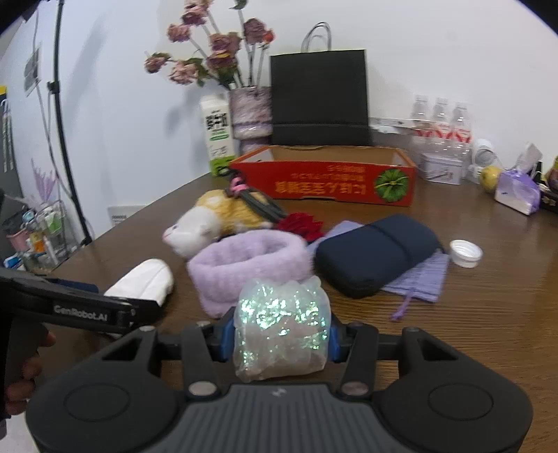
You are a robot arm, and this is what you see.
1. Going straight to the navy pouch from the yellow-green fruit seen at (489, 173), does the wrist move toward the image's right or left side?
left
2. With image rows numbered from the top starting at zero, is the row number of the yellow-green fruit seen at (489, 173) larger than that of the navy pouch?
no
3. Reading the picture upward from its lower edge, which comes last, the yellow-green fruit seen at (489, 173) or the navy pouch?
the yellow-green fruit
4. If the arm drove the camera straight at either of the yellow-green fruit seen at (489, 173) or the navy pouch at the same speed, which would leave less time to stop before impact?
the navy pouch
